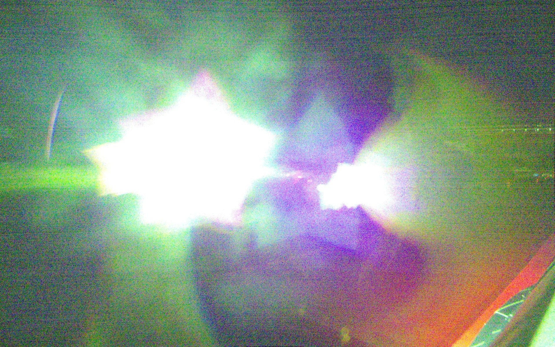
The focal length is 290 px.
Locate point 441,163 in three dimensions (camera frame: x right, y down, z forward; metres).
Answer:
(19.33, -0.72, 33.00)

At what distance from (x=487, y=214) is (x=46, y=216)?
14.1 metres

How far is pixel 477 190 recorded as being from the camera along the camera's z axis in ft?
80.5

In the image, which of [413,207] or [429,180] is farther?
[429,180]

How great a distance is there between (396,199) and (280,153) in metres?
31.0

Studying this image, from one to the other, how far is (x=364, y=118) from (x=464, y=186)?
69.6 feet

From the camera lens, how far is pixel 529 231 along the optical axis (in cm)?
739

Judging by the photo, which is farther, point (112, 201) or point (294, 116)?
point (294, 116)

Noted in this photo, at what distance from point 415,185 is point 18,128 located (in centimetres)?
3521

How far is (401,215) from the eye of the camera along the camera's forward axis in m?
9.33

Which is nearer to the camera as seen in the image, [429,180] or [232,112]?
[429,180]

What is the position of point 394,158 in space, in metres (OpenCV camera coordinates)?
(15.29, -1.50, 36.35)

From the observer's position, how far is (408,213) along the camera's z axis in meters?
10.1

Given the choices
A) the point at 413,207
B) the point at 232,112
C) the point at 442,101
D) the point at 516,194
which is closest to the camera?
the point at 413,207

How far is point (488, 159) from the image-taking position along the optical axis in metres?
37.2

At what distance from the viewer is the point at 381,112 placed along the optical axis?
4554 cm

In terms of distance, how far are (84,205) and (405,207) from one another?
40.7 ft

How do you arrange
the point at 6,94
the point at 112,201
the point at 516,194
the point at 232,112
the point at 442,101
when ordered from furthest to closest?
1. the point at 232,112
2. the point at 442,101
3. the point at 6,94
4. the point at 516,194
5. the point at 112,201

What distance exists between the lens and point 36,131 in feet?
90.6

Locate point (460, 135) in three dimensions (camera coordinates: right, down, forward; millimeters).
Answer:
(28274, -5026, 43433)

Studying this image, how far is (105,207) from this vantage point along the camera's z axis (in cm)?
898

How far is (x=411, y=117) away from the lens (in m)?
43.6

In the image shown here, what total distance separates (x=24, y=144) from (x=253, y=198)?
27.1 metres
